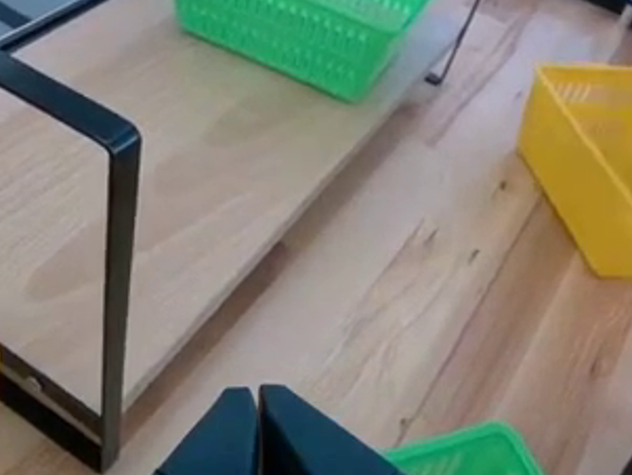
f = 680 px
The depth of the spot at (211,274) is 0.313 m.
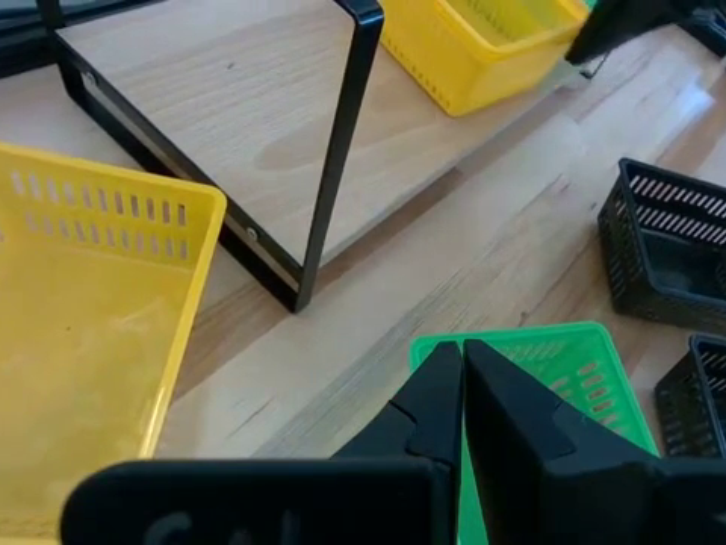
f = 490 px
The depth of the spot at (474,361) is 0.091 m.
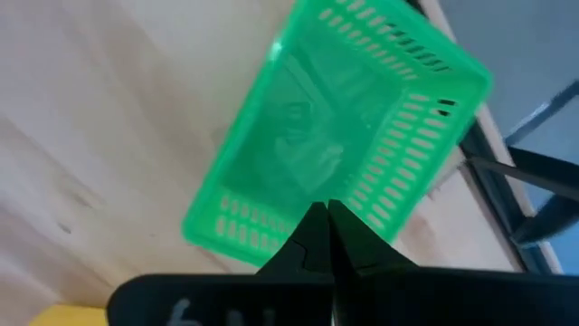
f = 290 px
The depth of the spot at (176,136) is 0.228 m.
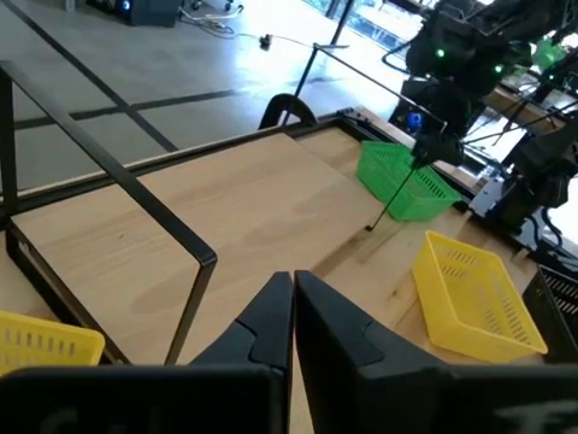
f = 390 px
The depth of the spot at (363,168) is 0.679 m.
